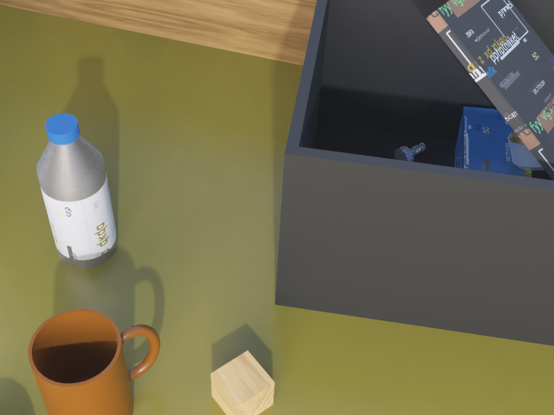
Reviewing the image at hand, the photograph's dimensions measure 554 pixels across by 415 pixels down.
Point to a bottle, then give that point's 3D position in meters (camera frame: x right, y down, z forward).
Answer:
(76, 196), at (-0.195, -0.011, 0.772)

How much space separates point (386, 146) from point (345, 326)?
0.276 metres

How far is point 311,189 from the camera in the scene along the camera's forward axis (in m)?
0.698

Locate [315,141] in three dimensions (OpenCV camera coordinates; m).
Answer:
(0.048, -0.083, 1.000)

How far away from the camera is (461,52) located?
719 mm

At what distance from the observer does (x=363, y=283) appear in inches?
30.87

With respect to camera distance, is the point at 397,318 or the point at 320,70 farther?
the point at 320,70

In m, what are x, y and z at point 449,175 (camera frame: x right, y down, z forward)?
(0.144, -0.027, 0.661)

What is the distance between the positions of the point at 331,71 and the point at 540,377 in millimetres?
423

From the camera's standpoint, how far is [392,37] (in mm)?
911

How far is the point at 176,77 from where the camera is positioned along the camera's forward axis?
1079 millimetres

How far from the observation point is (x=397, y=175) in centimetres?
66.9

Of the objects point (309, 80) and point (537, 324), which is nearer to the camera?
point (309, 80)

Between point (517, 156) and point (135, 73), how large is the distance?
52.4 centimetres

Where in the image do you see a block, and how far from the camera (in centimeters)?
(242,386), 72.0 centimeters

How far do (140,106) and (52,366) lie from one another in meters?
0.423

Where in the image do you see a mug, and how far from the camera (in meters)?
[84, 357], 0.739 meters

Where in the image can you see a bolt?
[408,152]

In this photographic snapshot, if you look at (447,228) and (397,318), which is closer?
(447,228)

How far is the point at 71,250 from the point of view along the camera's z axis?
833 mm

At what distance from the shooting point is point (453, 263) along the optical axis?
741mm
